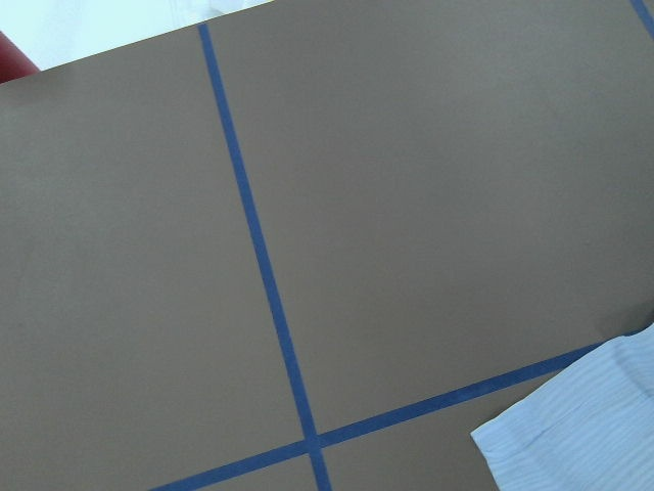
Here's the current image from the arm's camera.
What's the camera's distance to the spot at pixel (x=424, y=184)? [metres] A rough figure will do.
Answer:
0.41
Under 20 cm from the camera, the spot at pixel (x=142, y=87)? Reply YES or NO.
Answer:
NO
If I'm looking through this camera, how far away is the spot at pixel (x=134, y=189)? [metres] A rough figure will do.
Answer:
0.42
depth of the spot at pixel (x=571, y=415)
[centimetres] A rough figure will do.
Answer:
35
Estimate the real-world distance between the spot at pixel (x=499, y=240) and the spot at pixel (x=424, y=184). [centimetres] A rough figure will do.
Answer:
8
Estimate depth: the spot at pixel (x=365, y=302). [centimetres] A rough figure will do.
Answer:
38
